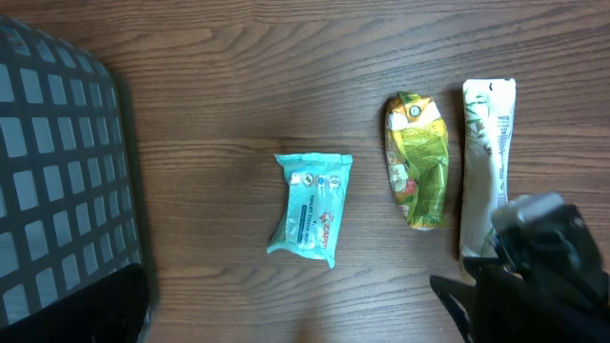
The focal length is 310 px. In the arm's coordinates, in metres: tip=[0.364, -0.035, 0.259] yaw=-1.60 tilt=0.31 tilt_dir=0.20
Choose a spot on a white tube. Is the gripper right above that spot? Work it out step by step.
White tube: at (490, 94)
Going straight down, the gripper lands at: (321, 168)
Offset right in the image: about 0.160 m
Offset up in the image: about 0.080 m
Image right, in the arm's axes = (cos(yaw), sin(yaw)) = (cos(-1.60), sin(-1.60)) = (-0.029, -1.000)
Image up, in the arm's axes = (-sin(yaw), cos(yaw)) = (1.000, -0.029)
Move = offset right * image right + offset up * image up = 0.160 * (-0.029, -1.000) + 0.080 * (1.000, -0.029) = (0.075, -0.162) m
Goal = tip + move = (0.364, -0.035) + (0.075, -0.162) = (0.439, -0.197) m
Distance to move = sqrt(0.075^2 + (-0.162)^2) = 0.179 m
Lined up (within 0.02 m)? 0.179 >= 0.02, so no
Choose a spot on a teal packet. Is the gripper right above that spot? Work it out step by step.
Teal packet: at (316, 171)
Going straight down, the gripper lands at: (321, 168)
Offset right in the image: about -0.005 m
Offset up in the image: about -0.003 m
Image right, in the arm's axes = (cos(yaw), sin(yaw)) = (cos(-1.60), sin(-1.60)) = (-0.029, -1.000)
Image up, in the arm's axes = (-sin(yaw), cos(yaw)) = (1.000, -0.029)
Move = offset right * image right + offset up * image up = -0.005 * (-0.029, -1.000) + (-0.003) * (1.000, -0.029) = (-0.003, 0.005) m
Goal = tip + move = (0.364, -0.035) + (-0.003, 0.005) = (0.361, -0.030) m
Distance to move = sqrt((-0.003)^2 + 0.005^2) = 0.006 m
Lined up (within 0.02 m)? 0.006 < 0.02, so yes
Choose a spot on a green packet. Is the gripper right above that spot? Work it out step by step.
Green packet: at (416, 129)
Going straight down, the gripper lands at: (321, 168)
Offset right in the image: about 0.090 m
Offset up in the image: about 0.046 m
Image right, in the arm's axes = (cos(yaw), sin(yaw)) = (cos(-1.60), sin(-1.60)) = (-0.029, -1.000)
Image up, in the arm's axes = (-sin(yaw), cos(yaw)) = (1.000, -0.029)
Move = offset right * image right + offset up * image up = 0.090 * (-0.029, -1.000) + 0.046 * (1.000, -0.029) = (0.043, -0.091) m
Goal = tip + move = (0.364, -0.035) + (0.043, -0.091) = (0.407, -0.126) m
Distance to move = sqrt(0.043^2 + (-0.091)^2) = 0.101 m
Lined up (within 0.02 m)? 0.101 >= 0.02, so no
